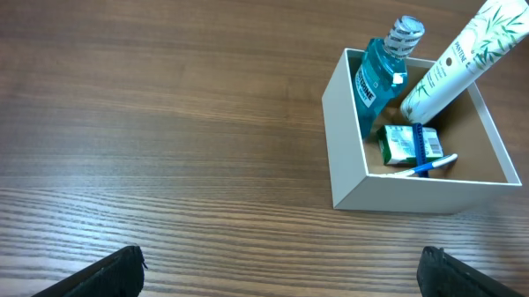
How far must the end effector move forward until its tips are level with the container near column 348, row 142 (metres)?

0.232 metres forward.

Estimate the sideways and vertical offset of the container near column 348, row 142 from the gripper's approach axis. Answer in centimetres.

Move the gripper 7.5 centimetres to the right and 5.5 centimetres down.

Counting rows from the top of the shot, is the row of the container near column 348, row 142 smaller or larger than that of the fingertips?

The row number is smaller for the container near column 348, row 142.

